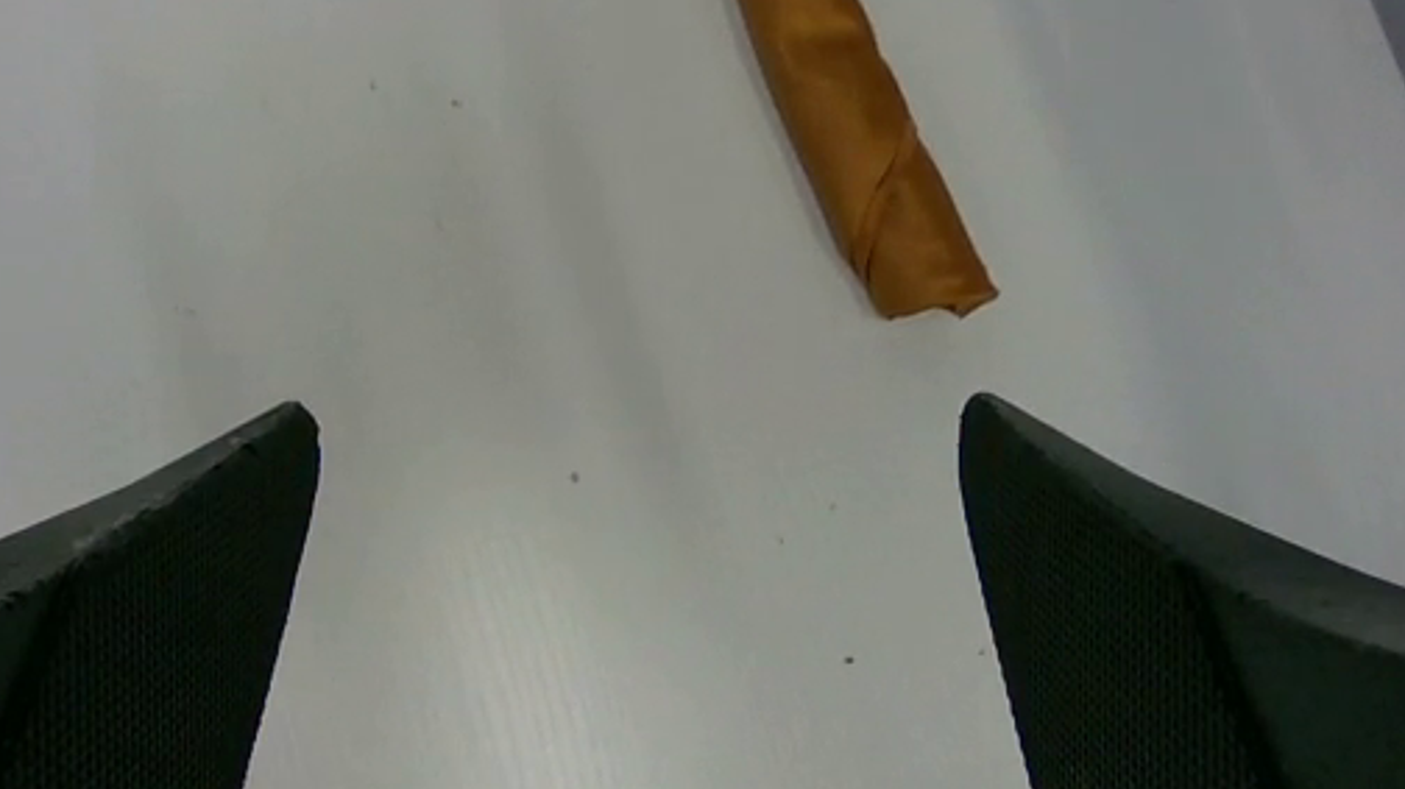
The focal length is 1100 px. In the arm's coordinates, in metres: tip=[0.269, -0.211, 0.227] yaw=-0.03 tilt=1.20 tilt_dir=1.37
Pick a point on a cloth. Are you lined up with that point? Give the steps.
Cloth: pixel (876, 179)
Where the gripper would land if lowered straight down: (365, 510)
Gap right in the image: about 0.180 m
Gap up in the image: about 0.126 m
Image right, in the arm's axes = (cos(yaw), sin(yaw)) = (cos(-0.03), sin(-0.03)) = (1.000, -0.030)
Image up, in the arm's axes = (-sin(yaw), cos(yaw)) = (0.030, 1.000)
Move = gap right * image right + gap up * image up = 0.180 * (1.000, -0.030) + 0.126 * (0.030, 1.000) = (0.184, 0.121) m
New position = tip + move = (0.269, -0.211) + (0.184, 0.121) = (0.453, -0.090) m
Distance to move = sqrt(0.184^2 + 0.121^2) = 0.220 m
Lined up (within 0.02 m)? 0.220 >= 0.02, so no
